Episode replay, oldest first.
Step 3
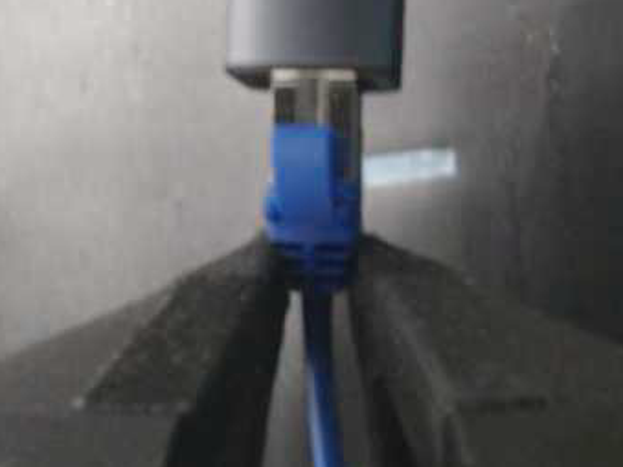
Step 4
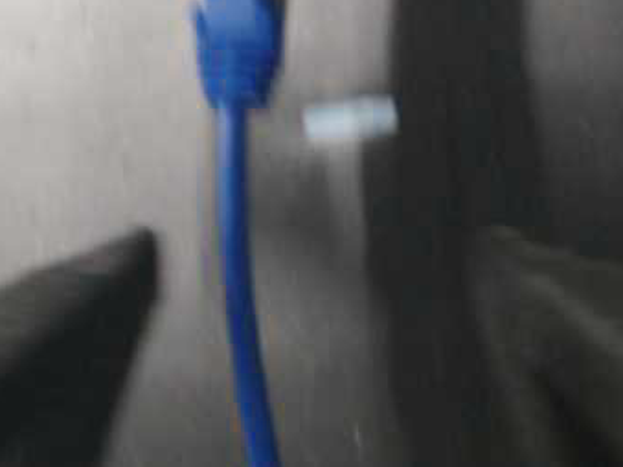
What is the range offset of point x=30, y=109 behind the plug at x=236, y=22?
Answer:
7.0 centimetres
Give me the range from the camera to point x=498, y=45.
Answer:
24.0 centimetres
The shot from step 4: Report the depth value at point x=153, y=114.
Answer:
24.3 centimetres
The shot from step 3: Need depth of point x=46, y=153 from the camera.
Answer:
23.0 centimetres
